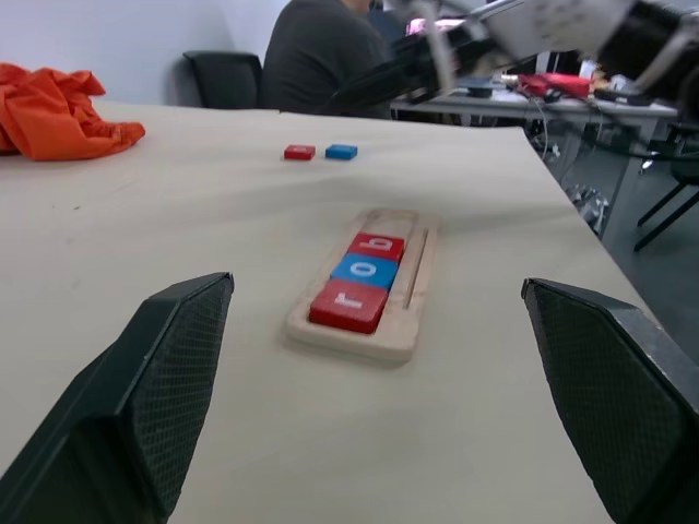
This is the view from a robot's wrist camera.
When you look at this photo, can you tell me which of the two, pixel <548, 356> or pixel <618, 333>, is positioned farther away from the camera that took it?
pixel <548, 356>
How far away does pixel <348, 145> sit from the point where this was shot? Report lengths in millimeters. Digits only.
508
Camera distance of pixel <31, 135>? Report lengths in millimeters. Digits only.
403
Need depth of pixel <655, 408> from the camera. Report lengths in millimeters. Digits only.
60
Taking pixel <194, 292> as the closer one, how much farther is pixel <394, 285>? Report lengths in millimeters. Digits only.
144
